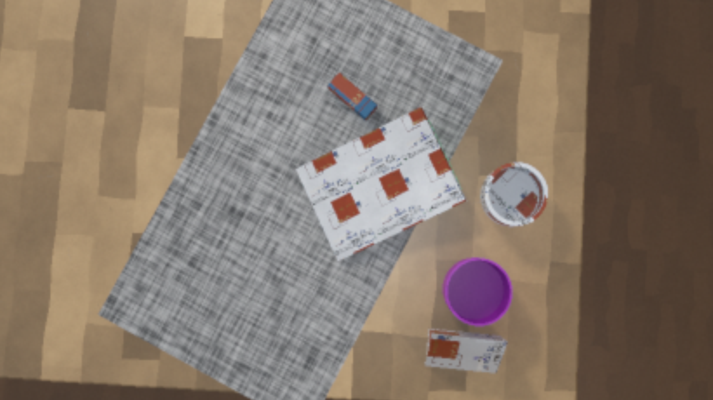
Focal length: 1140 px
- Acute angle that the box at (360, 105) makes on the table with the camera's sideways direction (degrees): 41
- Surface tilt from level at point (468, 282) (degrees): 0
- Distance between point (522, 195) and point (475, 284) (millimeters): 106
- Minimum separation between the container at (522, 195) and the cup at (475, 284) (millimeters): 40
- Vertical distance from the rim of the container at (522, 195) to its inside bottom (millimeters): 50
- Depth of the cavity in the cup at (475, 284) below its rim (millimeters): 62
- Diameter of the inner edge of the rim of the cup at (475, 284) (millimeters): 62
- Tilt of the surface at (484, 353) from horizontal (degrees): 64
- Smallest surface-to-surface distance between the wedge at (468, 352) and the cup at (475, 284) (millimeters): 11
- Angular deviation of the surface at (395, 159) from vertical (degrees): 76
